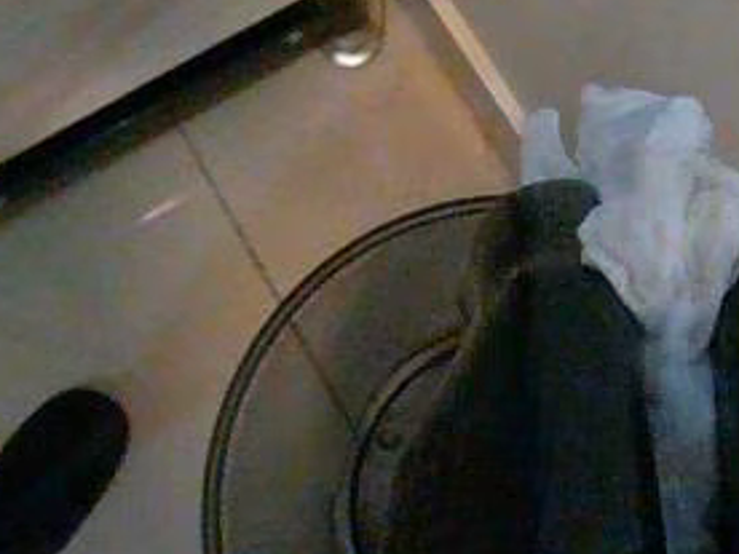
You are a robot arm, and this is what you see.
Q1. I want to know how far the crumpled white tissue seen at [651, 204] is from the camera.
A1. Approximately 7.4 centimeters

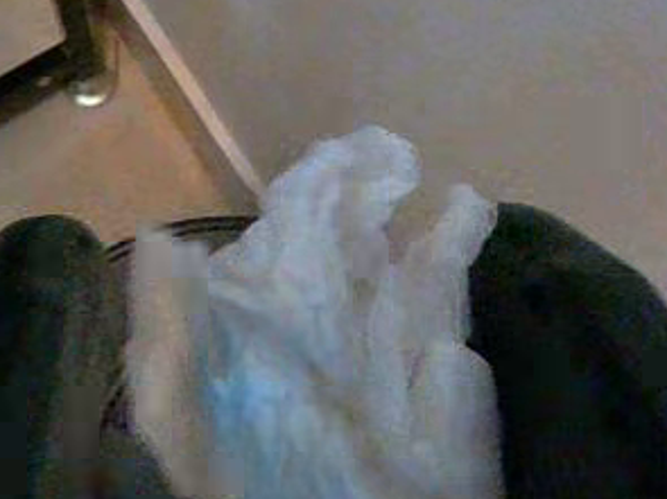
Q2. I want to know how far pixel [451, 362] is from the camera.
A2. Approximately 8.2 centimeters

